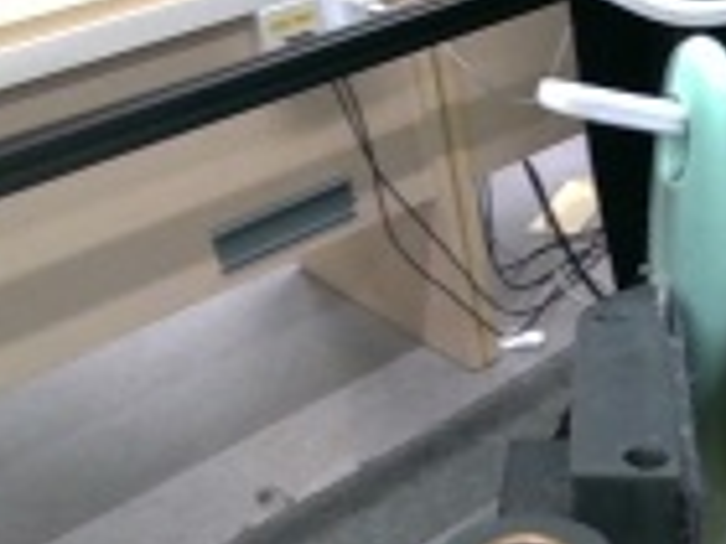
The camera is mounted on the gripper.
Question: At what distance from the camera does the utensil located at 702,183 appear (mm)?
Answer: 93

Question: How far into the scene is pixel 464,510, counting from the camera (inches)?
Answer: 62.5

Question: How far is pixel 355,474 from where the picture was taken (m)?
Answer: 1.704

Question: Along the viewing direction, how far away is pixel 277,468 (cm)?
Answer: 175.2

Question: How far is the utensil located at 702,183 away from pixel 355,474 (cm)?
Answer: 164.1

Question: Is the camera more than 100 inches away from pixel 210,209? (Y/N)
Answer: N

